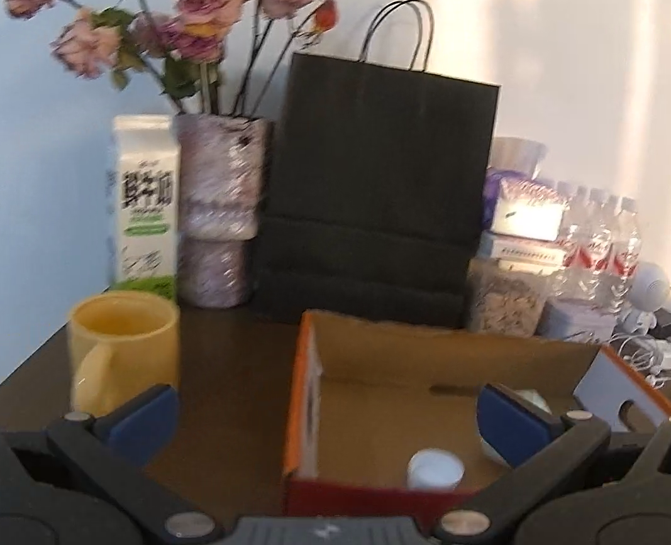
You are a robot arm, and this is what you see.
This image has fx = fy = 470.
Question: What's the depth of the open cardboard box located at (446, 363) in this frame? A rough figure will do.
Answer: 0.46m

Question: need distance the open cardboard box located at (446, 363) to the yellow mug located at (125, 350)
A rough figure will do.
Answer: 0.31m

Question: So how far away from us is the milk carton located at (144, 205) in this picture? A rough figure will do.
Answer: 0.50m

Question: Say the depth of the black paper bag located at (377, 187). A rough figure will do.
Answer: 0.55m

